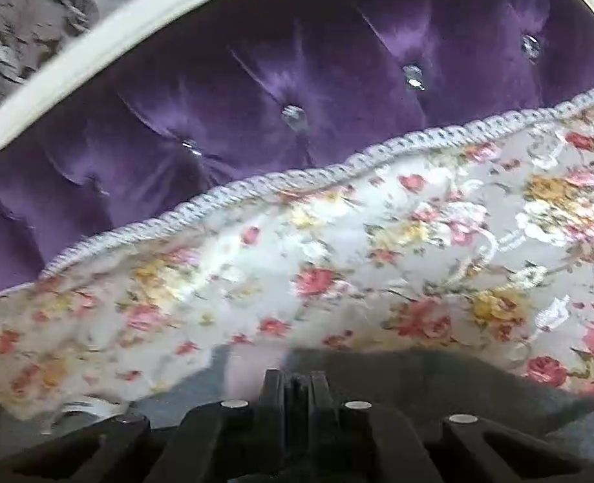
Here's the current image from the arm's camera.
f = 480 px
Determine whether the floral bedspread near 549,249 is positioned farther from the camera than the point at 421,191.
Nope.
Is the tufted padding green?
No, the tufted padding is purple.
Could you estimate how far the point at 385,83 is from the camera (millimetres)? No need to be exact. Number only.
339
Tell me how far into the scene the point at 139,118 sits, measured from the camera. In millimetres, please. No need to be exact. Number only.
364
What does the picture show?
A black gripper is in front of a dark grey cloth and a floral fabric with a braided edge, with purple tufted upholstery behind.
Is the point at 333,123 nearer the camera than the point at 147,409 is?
Nope.
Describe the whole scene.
Shiny purple tufted upholstery with sparkling buttons runs across the top, bordered by a pale frame at the upper left. Below it lies a light fabric printed with red, pink and yellow flowers and edged with braided trim. Dark grey cloth and a black gripper fill the bottom of the view.
